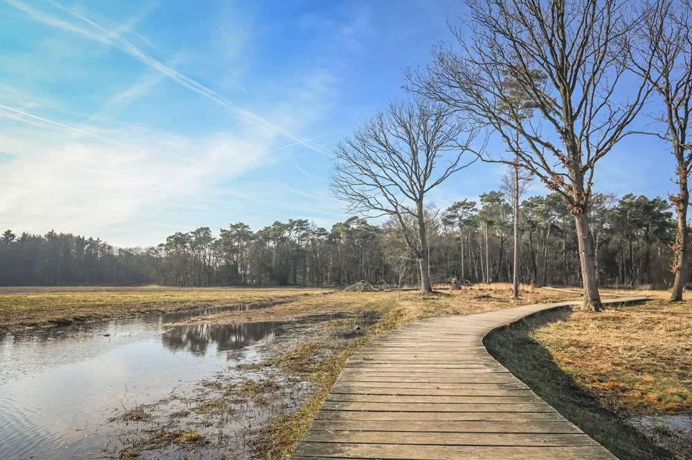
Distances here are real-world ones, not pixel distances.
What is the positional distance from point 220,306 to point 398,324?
1692 centimetres

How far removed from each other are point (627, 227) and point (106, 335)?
4834cm

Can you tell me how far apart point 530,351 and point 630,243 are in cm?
4280

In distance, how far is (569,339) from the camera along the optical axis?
820 cm

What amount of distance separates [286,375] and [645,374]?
6330 mm

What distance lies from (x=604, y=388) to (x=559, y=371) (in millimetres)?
1009

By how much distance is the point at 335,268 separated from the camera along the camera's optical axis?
2808 inches

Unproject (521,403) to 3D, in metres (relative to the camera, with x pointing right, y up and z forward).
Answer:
(1.70, -1.68, 3.39)

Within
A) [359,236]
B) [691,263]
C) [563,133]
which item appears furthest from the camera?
[359,236]

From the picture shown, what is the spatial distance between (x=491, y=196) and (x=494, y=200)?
1.02 meters

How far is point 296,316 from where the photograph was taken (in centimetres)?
1831

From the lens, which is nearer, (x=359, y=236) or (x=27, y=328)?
(x=27, y=328)

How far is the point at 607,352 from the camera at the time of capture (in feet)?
23.0

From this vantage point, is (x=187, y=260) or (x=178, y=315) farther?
(x=187, y=260)

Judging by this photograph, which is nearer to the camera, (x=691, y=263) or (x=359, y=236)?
(x=691, y=263)

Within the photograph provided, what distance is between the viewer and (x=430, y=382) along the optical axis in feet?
13.8

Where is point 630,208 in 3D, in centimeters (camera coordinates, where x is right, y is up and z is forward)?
(3103, 234, 3812)

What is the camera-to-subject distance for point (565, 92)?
1231 cm

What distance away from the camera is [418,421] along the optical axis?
3008 mm

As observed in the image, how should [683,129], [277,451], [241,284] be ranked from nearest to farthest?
[277,451] → [683,129] → [241,284]

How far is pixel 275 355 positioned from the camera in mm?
9211

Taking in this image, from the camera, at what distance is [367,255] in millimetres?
62219

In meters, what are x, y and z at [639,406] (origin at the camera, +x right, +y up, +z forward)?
(3.95, -2.38, 4.72)
